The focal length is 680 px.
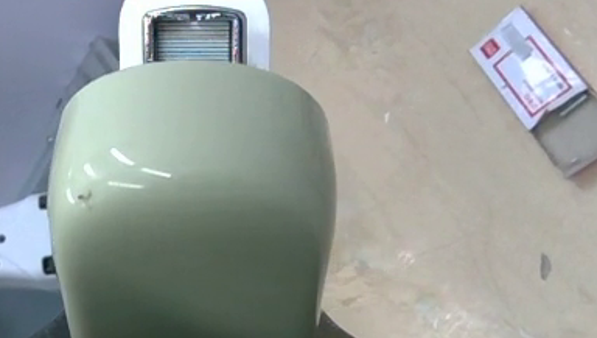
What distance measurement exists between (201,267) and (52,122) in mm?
752

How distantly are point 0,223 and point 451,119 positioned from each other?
1.026ft

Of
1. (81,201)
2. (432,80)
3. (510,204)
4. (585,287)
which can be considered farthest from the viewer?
(432,80)

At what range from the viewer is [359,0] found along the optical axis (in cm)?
52.4

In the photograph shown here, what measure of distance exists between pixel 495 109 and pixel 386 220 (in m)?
0.101

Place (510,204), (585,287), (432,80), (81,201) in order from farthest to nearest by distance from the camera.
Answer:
(432,80) > (510,204) > (585,287) > (81,201)

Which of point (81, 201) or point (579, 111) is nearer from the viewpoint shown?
point (81, 201)

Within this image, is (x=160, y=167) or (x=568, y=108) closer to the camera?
(x=160, y=167)

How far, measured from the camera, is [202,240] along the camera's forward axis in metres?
0.060

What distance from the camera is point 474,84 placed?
1.492 feet

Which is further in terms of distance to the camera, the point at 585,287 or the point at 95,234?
the point at 585,287

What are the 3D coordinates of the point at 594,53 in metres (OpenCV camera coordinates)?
(0.167, -0.065, 0.414)

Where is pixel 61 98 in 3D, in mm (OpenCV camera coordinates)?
(-271, -80, 747)

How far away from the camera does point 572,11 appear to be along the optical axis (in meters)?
0.426

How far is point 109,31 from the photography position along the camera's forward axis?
730 millimetres

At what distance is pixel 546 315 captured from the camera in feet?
1.323

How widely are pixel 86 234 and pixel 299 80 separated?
0.496m

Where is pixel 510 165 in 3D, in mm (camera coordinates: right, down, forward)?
(126, -1, 431)

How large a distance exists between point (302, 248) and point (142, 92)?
0.021 meters

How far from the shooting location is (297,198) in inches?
2.41

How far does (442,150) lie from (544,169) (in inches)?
2.62

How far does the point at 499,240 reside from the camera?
428 millimetres

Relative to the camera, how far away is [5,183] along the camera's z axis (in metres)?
0.768
